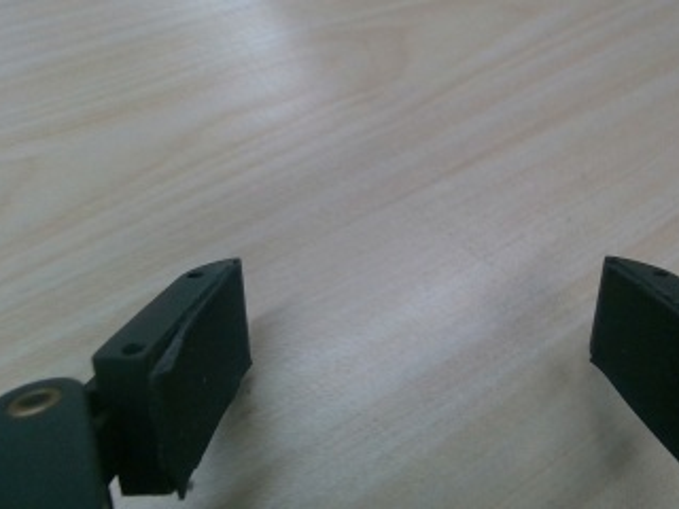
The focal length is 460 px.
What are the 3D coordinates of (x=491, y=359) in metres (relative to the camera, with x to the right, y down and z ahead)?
(0.037, 0.025, 0.108)

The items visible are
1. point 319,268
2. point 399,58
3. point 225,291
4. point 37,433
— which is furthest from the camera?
point 399,58

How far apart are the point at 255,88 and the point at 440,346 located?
101 millimetres

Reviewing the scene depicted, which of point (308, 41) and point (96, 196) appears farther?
point (308, 41)

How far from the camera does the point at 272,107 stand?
147 mm

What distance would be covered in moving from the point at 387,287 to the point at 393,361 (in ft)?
0.06

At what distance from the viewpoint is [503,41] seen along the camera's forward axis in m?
0.17

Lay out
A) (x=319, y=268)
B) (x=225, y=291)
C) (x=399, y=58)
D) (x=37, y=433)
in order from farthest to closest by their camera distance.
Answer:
(x=399, y=58)
(x=319, y=268)
(x=225, y=291)
(x=37, y=433)

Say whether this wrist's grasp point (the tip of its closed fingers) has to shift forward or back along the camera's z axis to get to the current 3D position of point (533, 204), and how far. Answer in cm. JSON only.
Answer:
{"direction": "forward", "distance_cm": 1.8}

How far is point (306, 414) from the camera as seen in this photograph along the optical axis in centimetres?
10.3

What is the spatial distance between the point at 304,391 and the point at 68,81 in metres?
0.13

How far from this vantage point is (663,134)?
14.3 cm

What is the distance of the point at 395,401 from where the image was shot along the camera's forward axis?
0.341ft

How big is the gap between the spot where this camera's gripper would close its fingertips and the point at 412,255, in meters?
0.01

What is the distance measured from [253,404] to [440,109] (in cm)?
10.6

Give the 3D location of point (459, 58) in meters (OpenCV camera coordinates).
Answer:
(0.043, -0.070, 0.160)

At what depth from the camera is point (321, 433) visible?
0.10m

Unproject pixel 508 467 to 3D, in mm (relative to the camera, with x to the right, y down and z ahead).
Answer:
(37, 46, 97)

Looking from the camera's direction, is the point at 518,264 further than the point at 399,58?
No

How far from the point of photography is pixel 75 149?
0.456ft

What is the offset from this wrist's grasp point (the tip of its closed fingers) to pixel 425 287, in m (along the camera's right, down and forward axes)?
(0.003, 0.002, 0.006)

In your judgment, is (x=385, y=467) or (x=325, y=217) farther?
(x=325, y=217)

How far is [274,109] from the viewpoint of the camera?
0.15 meters

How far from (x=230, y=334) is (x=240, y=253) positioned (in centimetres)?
4.1

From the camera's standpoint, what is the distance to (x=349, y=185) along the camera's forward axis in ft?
0.43

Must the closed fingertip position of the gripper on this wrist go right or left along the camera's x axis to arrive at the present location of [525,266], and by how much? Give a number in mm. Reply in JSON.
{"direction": "right", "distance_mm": 31}

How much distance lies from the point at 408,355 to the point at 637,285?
5.2cm
